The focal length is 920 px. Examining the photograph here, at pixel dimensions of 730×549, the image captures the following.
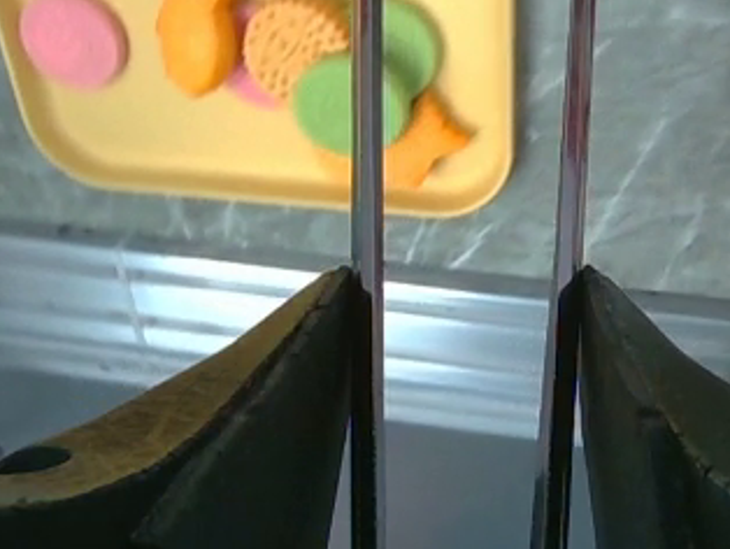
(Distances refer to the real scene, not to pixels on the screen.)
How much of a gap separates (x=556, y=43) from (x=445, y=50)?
4.5cm

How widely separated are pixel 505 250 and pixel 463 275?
1.01 inches

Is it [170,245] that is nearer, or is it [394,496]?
[170,245]

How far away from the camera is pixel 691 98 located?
342 millimetres

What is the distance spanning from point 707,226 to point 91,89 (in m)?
0.28

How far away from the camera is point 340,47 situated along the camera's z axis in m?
0.35

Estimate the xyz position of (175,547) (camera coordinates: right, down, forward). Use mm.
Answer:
(-14, 20, 74)

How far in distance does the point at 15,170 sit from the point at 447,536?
0.985 ft

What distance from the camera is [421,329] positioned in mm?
450

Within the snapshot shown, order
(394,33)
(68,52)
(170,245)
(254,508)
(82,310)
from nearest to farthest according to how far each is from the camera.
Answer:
(254,508) → (394,33) → (68,52) → (170,245) → (82,310)

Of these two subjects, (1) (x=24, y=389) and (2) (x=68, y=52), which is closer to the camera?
(2) (x=68, y=52)

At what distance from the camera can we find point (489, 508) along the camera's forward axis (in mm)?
509

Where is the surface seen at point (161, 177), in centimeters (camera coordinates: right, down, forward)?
(-9.2, -4.5, 43.4)

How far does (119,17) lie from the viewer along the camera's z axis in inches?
15.46

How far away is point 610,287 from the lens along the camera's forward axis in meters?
0.13

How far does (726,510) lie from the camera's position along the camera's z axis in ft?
0.16

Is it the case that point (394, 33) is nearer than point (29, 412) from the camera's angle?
Yes

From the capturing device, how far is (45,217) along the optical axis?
1.571 ft

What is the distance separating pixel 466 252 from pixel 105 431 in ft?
1.10

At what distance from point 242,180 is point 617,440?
340 mm

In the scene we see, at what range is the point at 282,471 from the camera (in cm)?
10.5

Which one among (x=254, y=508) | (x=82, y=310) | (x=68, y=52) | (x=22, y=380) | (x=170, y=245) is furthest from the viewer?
(x=22, y=380)

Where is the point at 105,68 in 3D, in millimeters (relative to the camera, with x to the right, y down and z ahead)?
(-110, -89, 403)
